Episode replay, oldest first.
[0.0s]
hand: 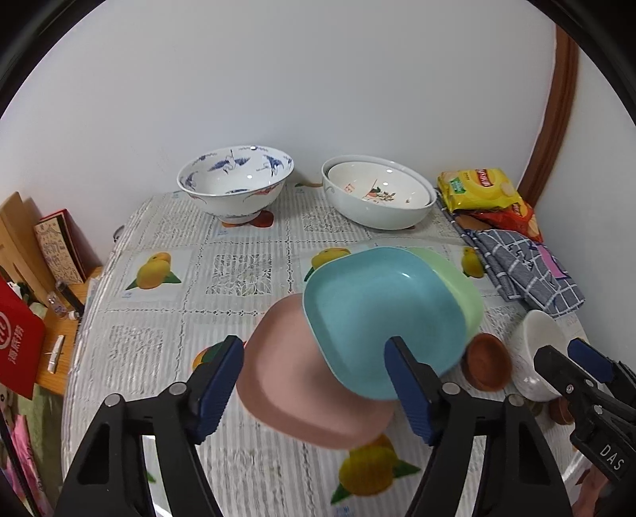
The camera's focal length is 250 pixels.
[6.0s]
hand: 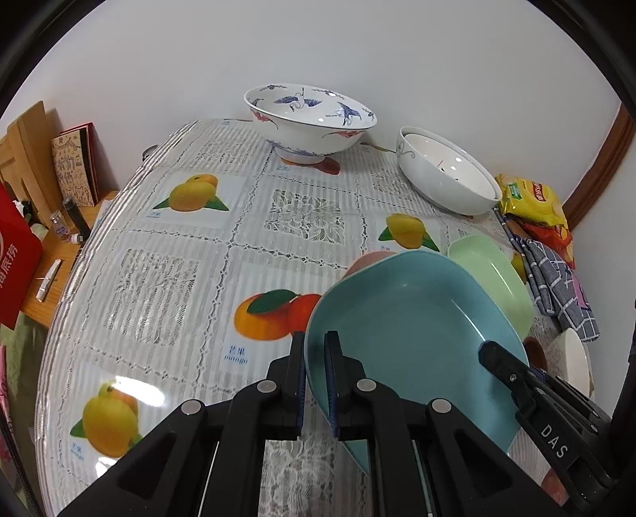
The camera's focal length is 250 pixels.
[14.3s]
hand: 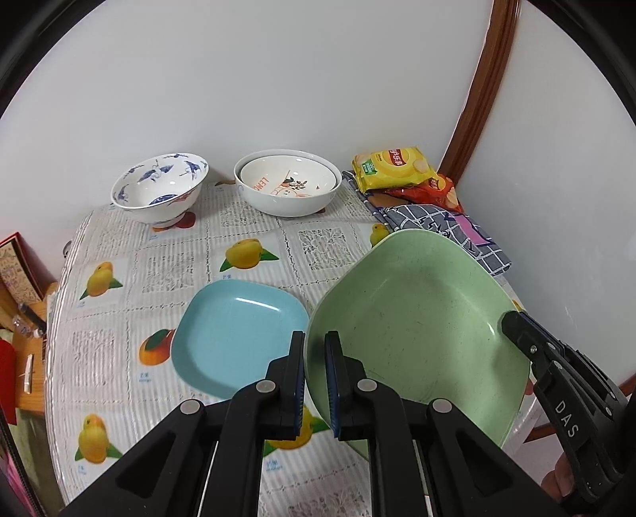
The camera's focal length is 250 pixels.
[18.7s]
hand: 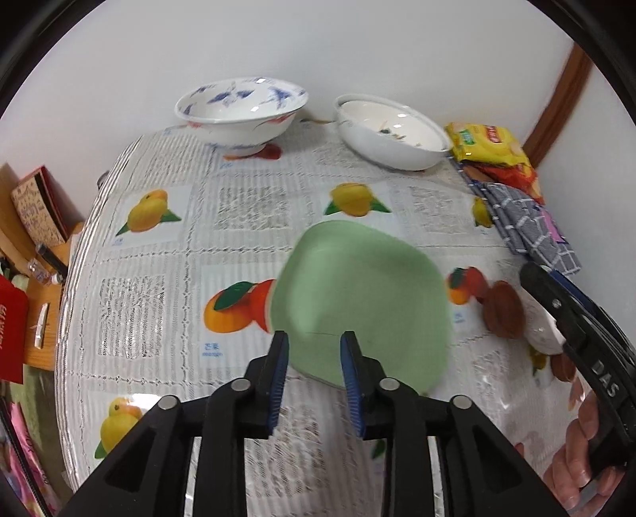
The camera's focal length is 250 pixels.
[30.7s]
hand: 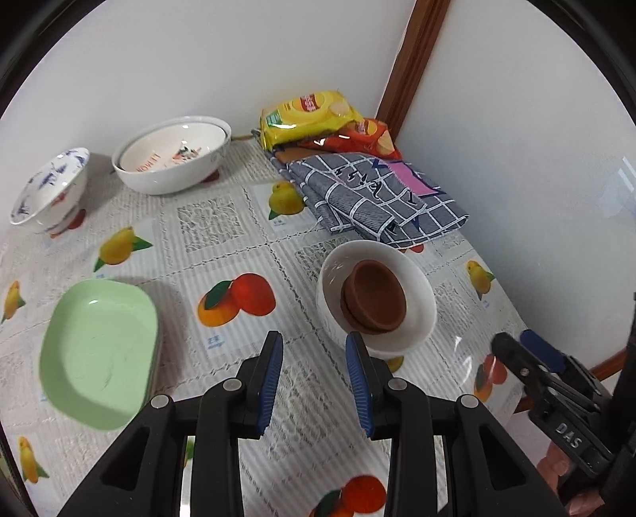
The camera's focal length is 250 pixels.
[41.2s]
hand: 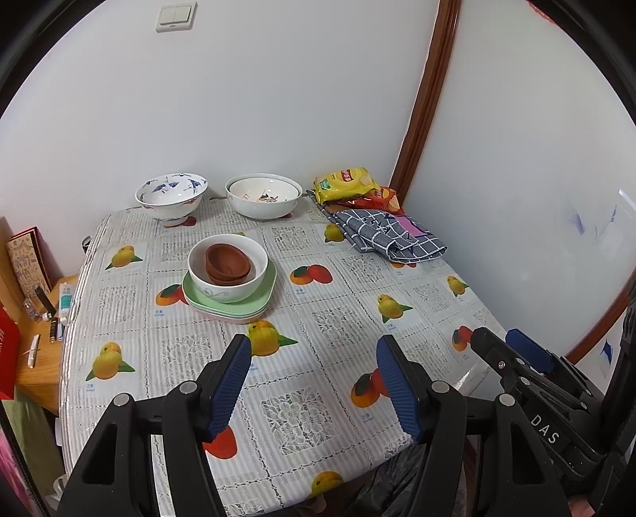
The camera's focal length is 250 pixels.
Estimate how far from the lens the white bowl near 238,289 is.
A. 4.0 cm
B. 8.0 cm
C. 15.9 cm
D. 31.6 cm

D.

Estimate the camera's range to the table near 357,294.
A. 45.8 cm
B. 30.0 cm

A.

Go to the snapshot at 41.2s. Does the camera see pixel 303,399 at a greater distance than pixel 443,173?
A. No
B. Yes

A.

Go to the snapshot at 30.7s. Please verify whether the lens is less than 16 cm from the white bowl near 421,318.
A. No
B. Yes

A.

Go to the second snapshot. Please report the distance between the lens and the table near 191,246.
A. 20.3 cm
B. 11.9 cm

A.

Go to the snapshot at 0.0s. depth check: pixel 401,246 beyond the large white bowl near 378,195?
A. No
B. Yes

A.

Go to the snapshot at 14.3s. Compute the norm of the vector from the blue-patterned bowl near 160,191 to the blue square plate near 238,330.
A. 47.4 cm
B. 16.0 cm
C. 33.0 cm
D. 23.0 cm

C.

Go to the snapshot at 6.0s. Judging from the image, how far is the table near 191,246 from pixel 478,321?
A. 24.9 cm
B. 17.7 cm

A.

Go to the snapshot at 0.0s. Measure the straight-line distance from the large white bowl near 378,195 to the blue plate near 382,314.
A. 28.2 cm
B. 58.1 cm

A.

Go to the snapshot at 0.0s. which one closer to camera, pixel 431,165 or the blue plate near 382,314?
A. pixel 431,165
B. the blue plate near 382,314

B.

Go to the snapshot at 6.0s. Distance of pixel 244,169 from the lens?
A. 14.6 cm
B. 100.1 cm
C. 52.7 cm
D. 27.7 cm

D.

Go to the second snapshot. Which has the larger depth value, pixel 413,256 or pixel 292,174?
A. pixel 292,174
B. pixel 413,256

A.

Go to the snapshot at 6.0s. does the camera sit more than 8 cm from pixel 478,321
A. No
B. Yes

B.

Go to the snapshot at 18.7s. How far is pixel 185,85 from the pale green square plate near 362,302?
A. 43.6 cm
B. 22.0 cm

A.

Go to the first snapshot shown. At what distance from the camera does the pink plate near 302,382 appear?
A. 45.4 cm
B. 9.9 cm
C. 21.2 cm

C.

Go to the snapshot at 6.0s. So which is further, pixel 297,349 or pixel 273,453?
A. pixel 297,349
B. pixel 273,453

B.

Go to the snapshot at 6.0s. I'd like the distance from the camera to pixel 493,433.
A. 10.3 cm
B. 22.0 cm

A.

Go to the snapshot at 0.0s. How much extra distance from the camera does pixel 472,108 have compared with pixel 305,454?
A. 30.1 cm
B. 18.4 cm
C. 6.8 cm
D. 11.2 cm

B.

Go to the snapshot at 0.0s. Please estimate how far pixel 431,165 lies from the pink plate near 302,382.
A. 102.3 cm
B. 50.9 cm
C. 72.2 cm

B.

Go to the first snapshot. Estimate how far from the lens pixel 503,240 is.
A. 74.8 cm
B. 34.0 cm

B.

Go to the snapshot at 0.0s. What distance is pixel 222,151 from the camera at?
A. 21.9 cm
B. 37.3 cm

B.

